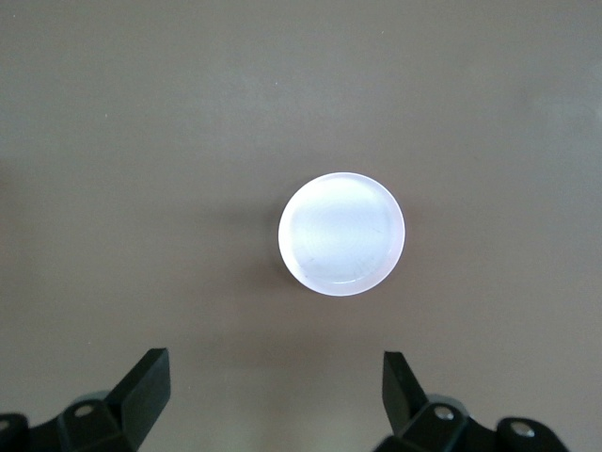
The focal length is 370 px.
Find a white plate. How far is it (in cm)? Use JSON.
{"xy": [341, 231], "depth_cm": 54.8}
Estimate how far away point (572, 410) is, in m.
0.632
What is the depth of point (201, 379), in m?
0.594
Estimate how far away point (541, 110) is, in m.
0.525
